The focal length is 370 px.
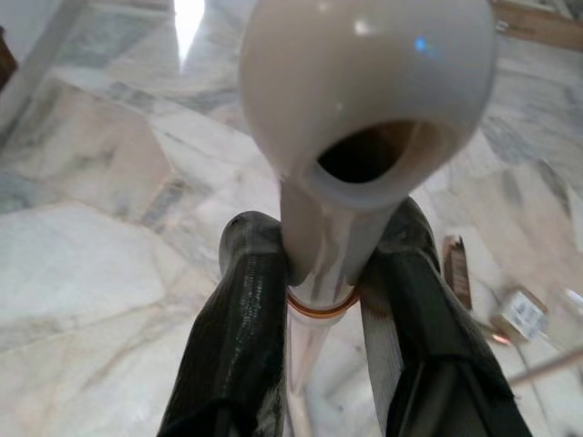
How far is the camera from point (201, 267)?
0.825 m

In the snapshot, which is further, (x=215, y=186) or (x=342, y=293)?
(x=215, y=186)

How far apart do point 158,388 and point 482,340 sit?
757mm

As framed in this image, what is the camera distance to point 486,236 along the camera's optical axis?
1002 mm

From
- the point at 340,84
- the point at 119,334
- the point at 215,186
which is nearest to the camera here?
the point at 340,84

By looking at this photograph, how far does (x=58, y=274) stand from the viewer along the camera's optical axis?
0.776 m

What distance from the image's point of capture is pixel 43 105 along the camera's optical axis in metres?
0.942

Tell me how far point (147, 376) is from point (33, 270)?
333 millimetres

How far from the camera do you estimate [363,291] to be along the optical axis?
86mm

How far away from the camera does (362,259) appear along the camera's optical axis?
0.260 ft

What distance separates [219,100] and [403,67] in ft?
3.484

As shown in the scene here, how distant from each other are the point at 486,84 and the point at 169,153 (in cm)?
94.9

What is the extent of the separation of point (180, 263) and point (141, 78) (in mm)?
570

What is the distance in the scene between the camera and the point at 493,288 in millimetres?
925

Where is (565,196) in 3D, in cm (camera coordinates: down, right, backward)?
(-6.8, 84.4, -114.7)

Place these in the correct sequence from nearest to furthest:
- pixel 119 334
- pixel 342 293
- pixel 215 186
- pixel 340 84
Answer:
pixel 340 84
pixel 342 293
pixel 119 334
pixel 215 186

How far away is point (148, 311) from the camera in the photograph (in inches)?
30.09

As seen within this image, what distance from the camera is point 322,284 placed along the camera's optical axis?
88 millimetres

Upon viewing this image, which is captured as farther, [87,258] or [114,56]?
[114,56]

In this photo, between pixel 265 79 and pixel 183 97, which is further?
pixel 183 97

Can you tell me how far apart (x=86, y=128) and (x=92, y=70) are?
0.209m

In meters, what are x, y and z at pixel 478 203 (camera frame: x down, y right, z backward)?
(-0.042, 0.527, -1.054)

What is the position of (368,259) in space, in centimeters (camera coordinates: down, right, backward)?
(0.9, 1.6, -8.2)
